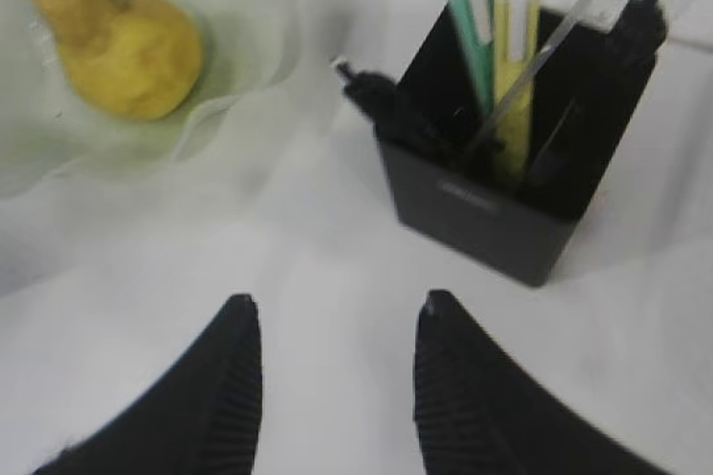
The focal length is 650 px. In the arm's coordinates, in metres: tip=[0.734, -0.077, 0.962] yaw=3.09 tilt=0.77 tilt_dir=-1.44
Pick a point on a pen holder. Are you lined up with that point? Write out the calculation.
Pen holder: pixel (517, 232)
Going straight down, the gripper lands at: (396, 360)
Gap right in the image ≈ 0.050 m
Gap up in the image ≈ 0.041 m
Image right, in the arm's axes = (cos(yaw), sin(yaw)) = (cos(3.09), sin(3.09)) = (-0.999, 0.052)
Image up, in the arm's axes = (-sin(yaw), cos(yaw)) = (-0.052, -0.999)
Move = gap right · image right + gap up · image up = 0.050 · (-0.999, 0.052) + 0.041 · (-0.052, -0.999) = (-0.052, -0.038) m
New position = tip + move = (0.734, -0.077) + (-0.052, -0.038) = (0.682, -0.115) m
Length of the move = √((-0.052)² + (-0.038)²) = 0.064 m
Lined up (within 0.02 m)? 0.064 ≥ 0.02, so no
